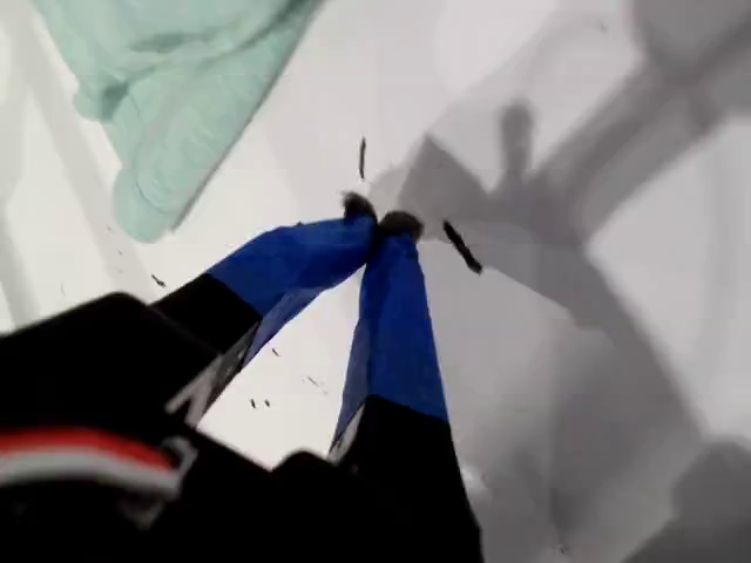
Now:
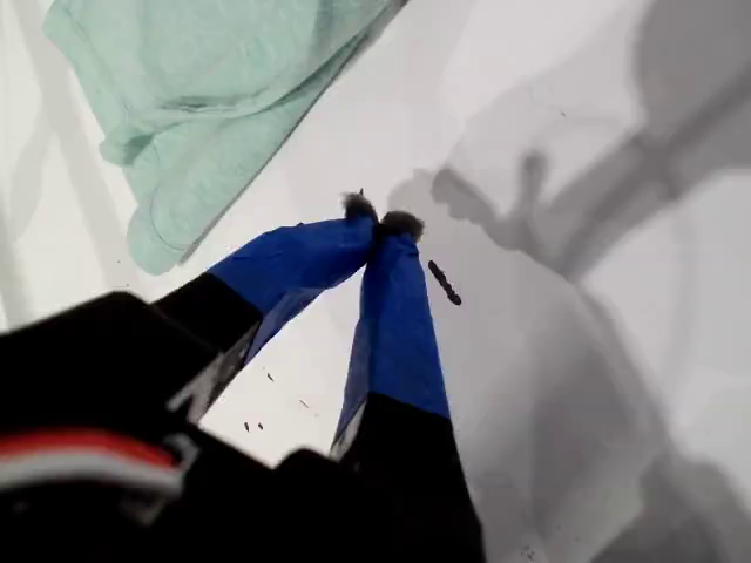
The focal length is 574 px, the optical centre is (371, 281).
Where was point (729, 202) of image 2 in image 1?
out of view
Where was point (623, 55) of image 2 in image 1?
out of view
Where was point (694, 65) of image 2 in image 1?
out of view
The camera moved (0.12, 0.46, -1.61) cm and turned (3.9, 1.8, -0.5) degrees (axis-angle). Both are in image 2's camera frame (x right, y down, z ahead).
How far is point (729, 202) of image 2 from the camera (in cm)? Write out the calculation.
Match in image 1: out of view, so can't triangulate
Estimated depth ≈ 12.1 cm
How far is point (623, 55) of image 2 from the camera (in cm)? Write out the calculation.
Match in image 1: out of view, so can't triangulate
Estimated depth ≈ 12.5 cm
